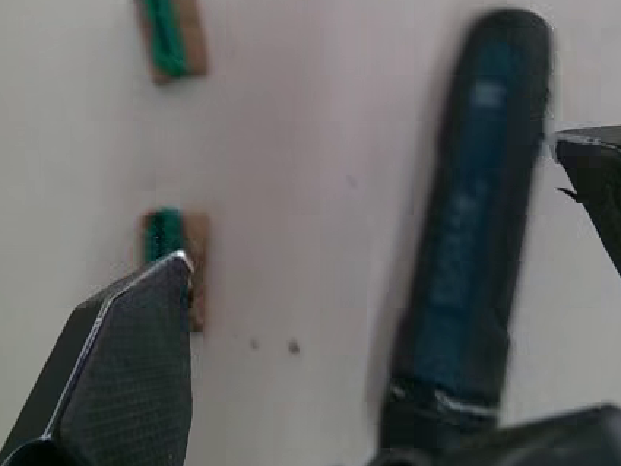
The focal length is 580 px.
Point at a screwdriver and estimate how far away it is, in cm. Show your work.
Position in the image: (472, 224)
Edge pixels: (423, 223), (523, 240)
Apparent size = √((523 - 423)² + (240 - 223)²) = 101 px
Real size ≈ 3.4 cm
Depth = focal length × real size / apparent size = 580 × 3.4 / 101 = 19.5 cm
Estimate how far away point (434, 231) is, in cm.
19.7
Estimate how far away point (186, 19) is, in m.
0.222
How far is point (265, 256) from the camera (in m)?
0.206
